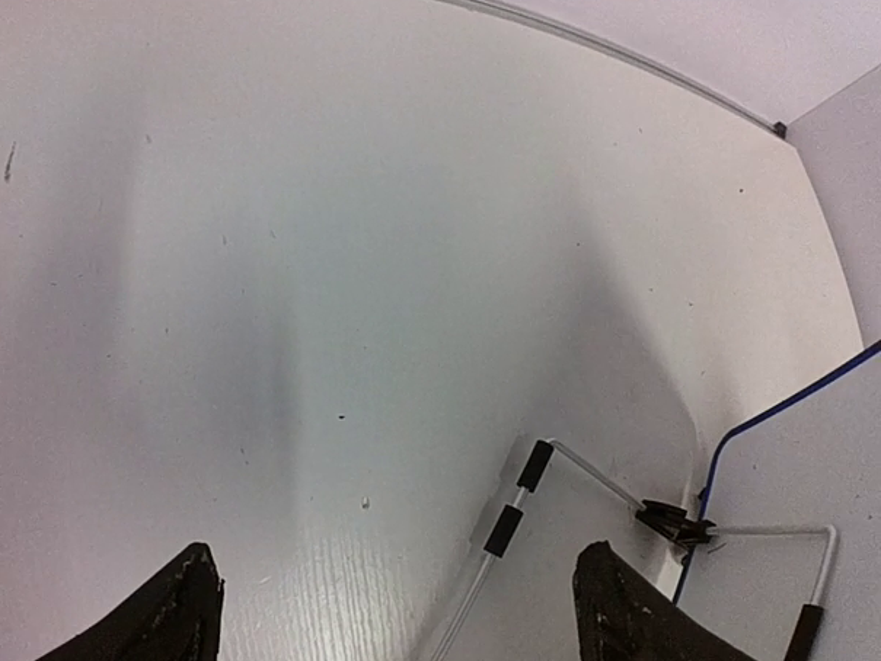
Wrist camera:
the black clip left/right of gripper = Right
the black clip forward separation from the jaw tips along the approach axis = 4.7 inches
